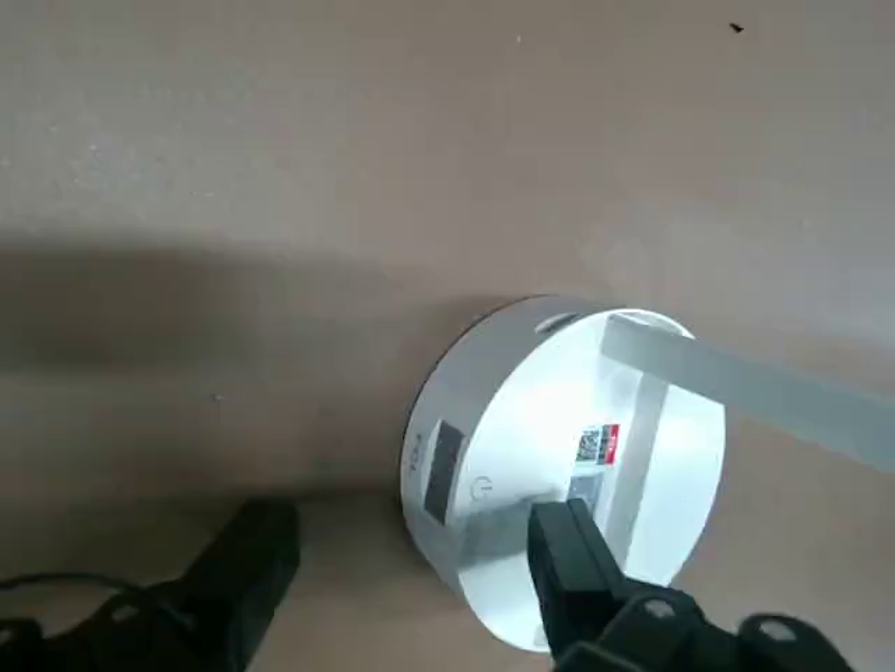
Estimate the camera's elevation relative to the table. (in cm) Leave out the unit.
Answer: 15.7
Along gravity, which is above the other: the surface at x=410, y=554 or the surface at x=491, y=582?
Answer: surface at x=491, y=582
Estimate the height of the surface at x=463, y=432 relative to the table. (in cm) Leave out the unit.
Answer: 3.1
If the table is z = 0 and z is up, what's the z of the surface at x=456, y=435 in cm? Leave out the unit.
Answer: 2.8
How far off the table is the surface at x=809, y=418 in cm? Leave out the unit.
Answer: 9.9
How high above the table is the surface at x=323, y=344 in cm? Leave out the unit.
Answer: 0.0
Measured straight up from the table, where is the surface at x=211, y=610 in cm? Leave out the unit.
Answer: 6.1
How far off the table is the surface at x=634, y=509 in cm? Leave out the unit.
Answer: 3.4
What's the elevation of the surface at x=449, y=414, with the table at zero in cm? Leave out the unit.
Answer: 2.1
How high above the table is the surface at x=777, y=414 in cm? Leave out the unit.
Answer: 9.3
